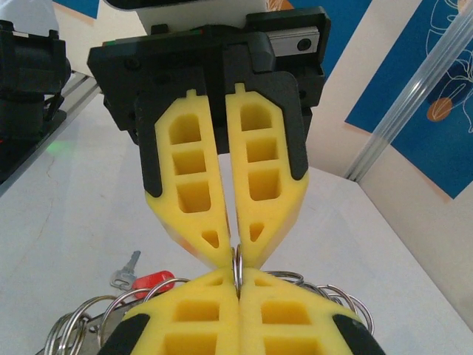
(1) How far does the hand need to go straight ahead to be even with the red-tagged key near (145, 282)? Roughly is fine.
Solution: about 15 centimeters
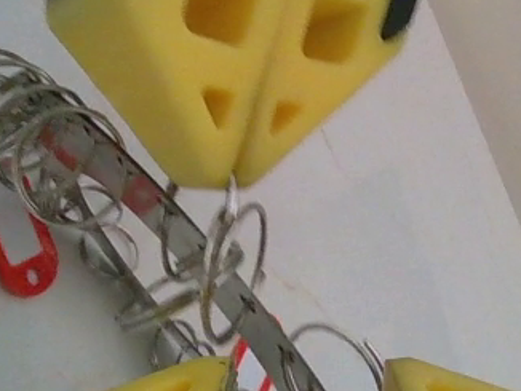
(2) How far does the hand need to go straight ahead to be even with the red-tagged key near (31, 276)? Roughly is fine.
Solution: about 9 centimeters
